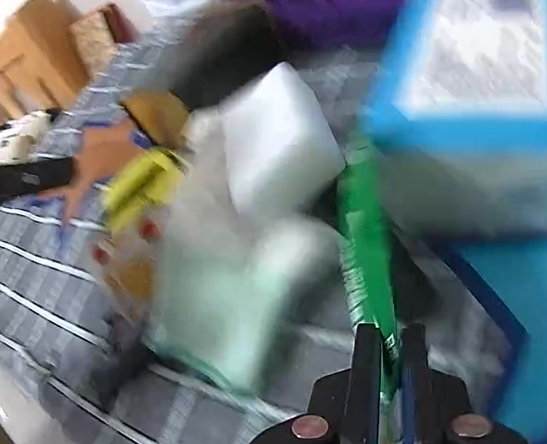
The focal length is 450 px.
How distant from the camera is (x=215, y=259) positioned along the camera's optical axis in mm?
219

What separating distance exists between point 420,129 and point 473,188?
32mm

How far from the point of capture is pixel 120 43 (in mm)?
915

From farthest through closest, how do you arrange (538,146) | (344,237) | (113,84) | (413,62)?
(113,84) → (344,237) → (413,62) → (538,146)

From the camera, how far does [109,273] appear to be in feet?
0.793

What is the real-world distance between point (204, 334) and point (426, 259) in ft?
0.361

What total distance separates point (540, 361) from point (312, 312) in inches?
4.10

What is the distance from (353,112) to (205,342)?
171mm

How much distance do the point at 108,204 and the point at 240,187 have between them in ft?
0.477

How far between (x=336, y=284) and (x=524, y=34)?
151 mm

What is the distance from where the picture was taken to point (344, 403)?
0.282 ft

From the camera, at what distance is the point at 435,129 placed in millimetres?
167

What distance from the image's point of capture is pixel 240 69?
32.9cm

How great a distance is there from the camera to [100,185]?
1.261ft

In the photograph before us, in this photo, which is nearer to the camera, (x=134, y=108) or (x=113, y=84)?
(x=134, y=108)

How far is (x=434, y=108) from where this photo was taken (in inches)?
6.82

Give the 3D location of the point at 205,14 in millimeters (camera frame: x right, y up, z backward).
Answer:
(-67, 178, -366)

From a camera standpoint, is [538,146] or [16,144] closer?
[538,146]

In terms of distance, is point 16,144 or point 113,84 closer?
point 113,84

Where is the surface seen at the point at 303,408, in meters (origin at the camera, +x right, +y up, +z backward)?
(0.010, -0.080, -0.184)

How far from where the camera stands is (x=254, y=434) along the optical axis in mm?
187

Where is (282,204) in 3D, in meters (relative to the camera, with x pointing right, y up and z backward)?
(0.004, 0.008, -0.214)

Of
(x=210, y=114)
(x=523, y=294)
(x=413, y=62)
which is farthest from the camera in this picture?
(x=210, y=114)
